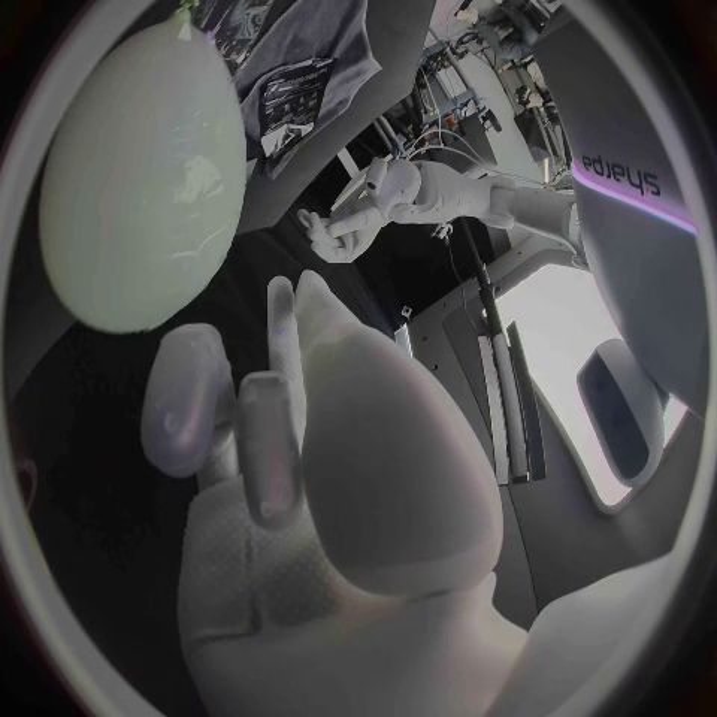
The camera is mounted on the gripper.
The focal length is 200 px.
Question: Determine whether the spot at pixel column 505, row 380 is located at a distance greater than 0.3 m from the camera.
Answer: yes

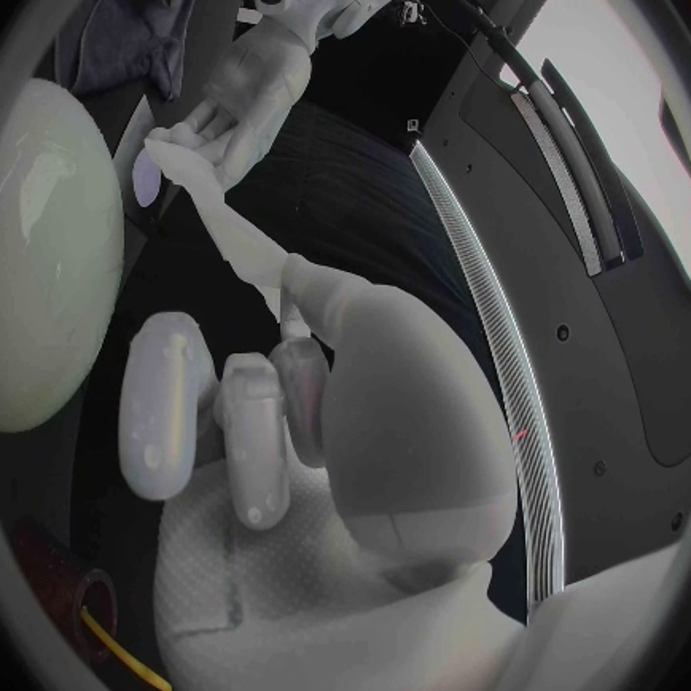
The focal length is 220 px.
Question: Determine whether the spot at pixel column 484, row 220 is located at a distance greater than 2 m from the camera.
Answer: no

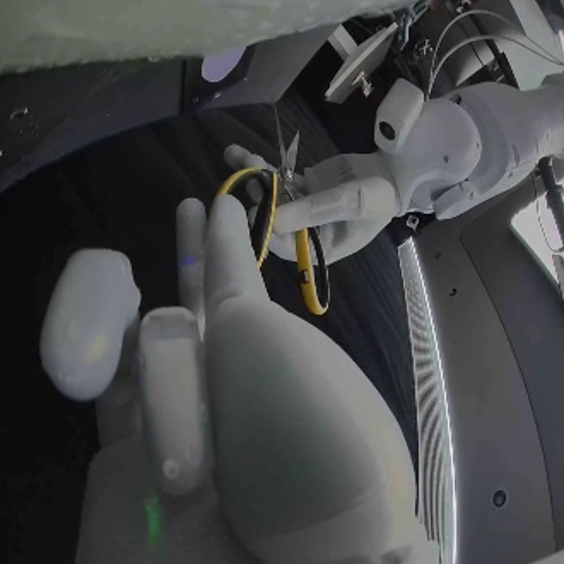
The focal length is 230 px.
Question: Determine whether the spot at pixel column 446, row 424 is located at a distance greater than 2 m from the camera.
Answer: no

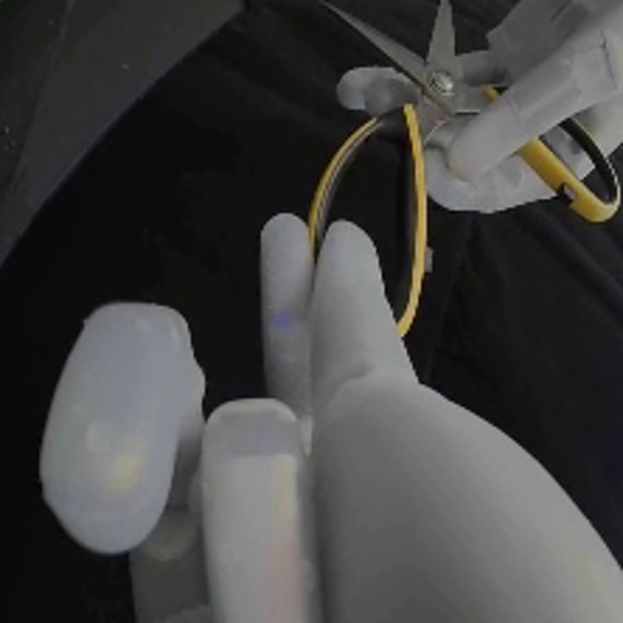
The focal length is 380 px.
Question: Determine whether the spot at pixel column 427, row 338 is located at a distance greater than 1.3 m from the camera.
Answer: no

